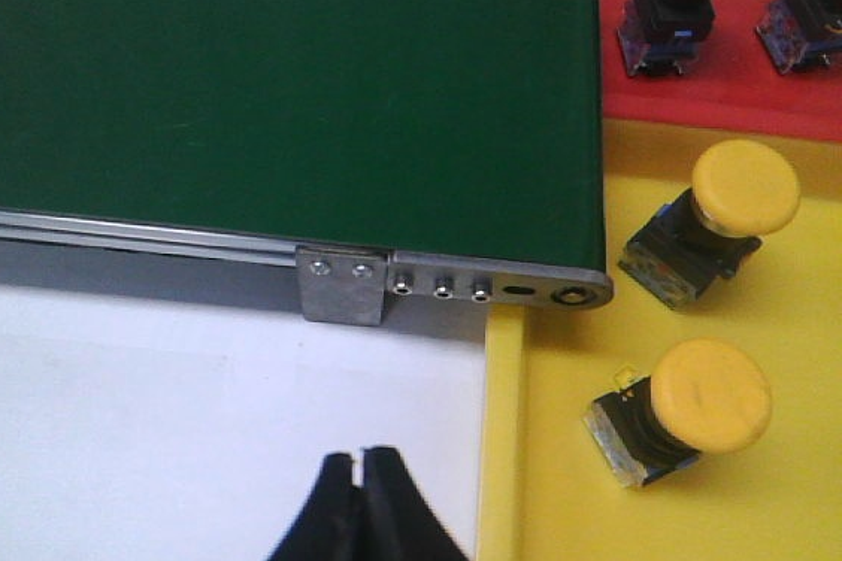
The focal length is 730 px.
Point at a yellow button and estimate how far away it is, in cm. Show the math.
Position in the image: (711, 399)
Opposite edges: (674, 434), (750, 358)
Span in pixels = √((750 - 674)² + (434 - 358)²) = 107 px
Real span ≈ 3.7 cm
Distance from the camera = focal length · real span / span in pixels = 730 · 3.7 / 107 = 25.2 cm
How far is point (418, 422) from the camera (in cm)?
31.0
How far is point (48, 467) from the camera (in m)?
0.298
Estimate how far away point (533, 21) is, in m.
0.298
